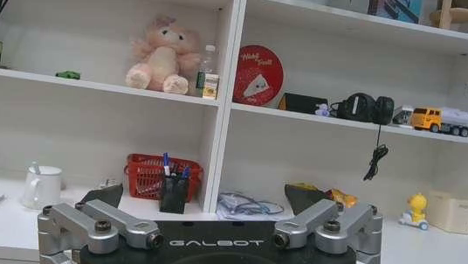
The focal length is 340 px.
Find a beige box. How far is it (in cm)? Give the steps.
Pixel: (449, 212)
Opposite edges: (447, 230), (452, 197)
Size in pixels = sqrt((452 - 447)^2 + (230 - 197)^2) = 33 px
Physical size: about 12.3 cm
Distance from the camera = focal length * physical size / size in pixels = 340 * 12.3 / 33 = 126.7 cm
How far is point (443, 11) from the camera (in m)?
1.198
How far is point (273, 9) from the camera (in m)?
1.121
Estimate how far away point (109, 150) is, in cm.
124.1
